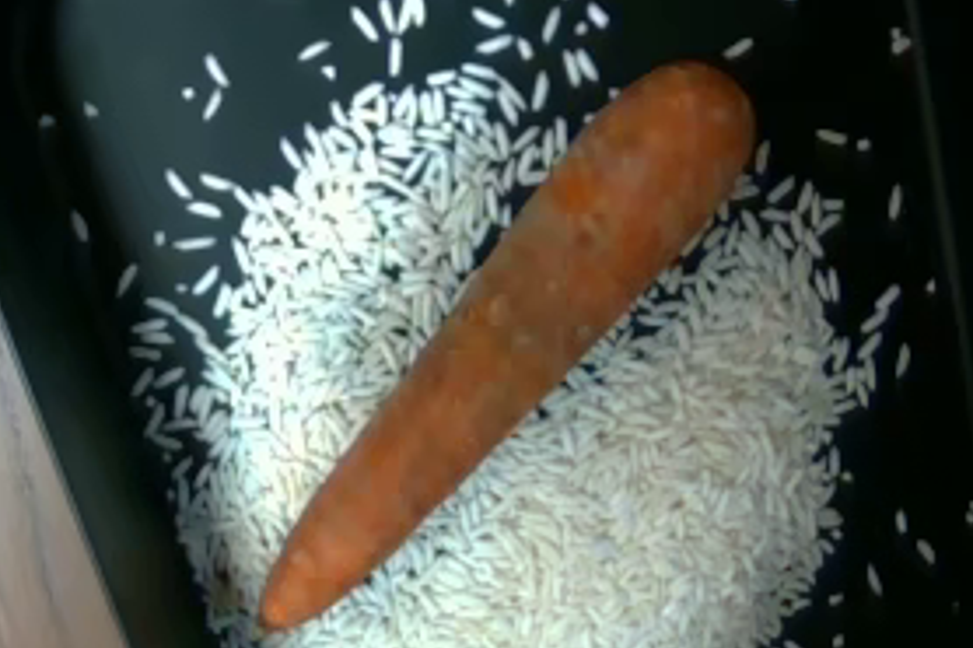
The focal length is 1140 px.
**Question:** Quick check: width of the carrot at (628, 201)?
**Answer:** The carrot at (628, 201): about 22 mm.

